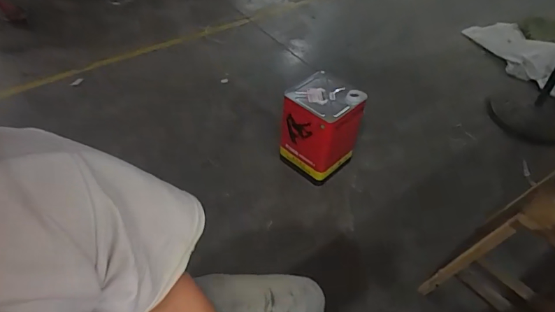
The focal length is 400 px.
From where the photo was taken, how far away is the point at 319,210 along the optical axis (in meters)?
1.532

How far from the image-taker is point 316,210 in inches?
60.36

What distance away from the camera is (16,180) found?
0.206 meters

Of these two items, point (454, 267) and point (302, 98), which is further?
point (302, 98)

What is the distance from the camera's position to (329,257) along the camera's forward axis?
4.644 feet

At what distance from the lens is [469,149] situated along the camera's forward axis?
1.853 meters

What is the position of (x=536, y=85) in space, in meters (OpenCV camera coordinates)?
(1.302, -0.353, 2.032)

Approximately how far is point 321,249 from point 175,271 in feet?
3.571

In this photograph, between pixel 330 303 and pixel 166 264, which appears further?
pixel 330 303

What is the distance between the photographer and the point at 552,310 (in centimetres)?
100.5

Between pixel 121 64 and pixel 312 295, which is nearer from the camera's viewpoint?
pixel 312 295

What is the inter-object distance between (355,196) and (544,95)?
110.3 cm

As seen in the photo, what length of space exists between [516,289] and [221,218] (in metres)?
1.001

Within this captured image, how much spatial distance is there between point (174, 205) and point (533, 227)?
0.822m

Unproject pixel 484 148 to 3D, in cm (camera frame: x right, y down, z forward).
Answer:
(94.1, -3.3, 184.1)

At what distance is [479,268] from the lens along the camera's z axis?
1168 mm

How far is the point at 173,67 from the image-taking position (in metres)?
2.043

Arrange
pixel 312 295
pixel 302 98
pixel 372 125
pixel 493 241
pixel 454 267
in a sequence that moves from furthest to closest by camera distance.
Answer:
1. pixel 372 125
2. pixel 302 98
3. pixel 454 267
4. pixel 493 241
5. pixel 312 295

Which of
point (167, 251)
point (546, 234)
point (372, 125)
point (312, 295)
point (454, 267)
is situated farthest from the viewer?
point (372, 125)

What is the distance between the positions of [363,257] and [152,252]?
3.743ft

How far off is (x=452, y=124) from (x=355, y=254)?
945 mm

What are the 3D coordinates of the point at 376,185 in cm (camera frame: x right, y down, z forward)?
(39.6, 11.9, 161.7)

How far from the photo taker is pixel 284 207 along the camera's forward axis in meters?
1.561
